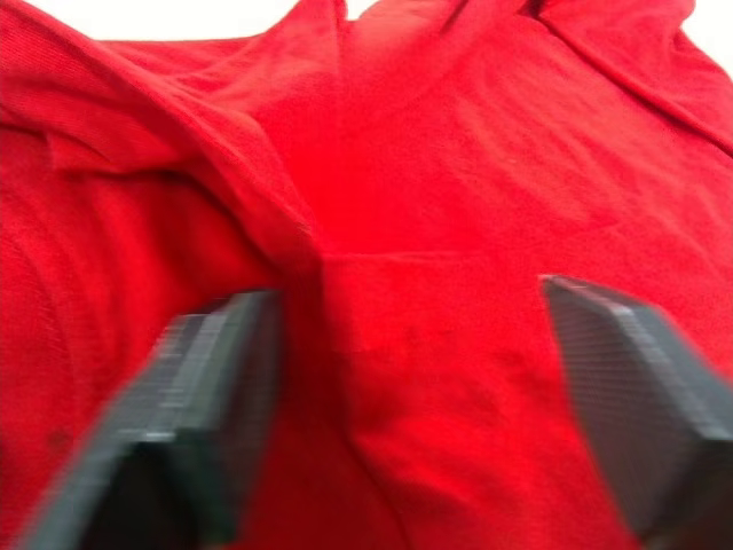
[request] checking depth order, the spot at (259, 87) or the spot at (347, 40) nearer the camera?
[reply] spot at (259, 87)
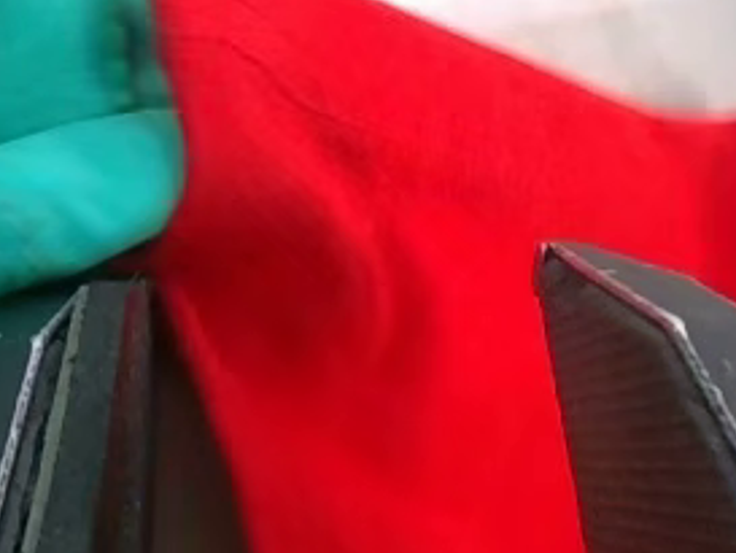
[request] checking depth order, the spot at (629, 111) or the spot at (605, 254) nearer the camera?
[reply] spot at (605, 254)
